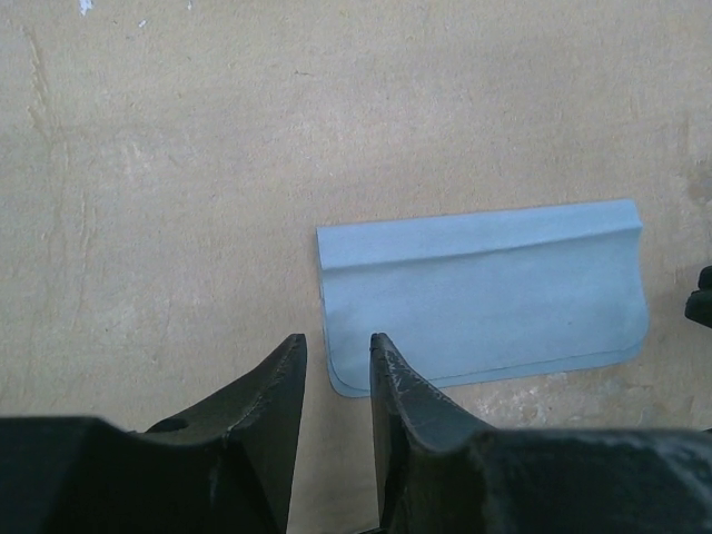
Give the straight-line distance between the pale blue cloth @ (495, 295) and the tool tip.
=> 7.2 cm
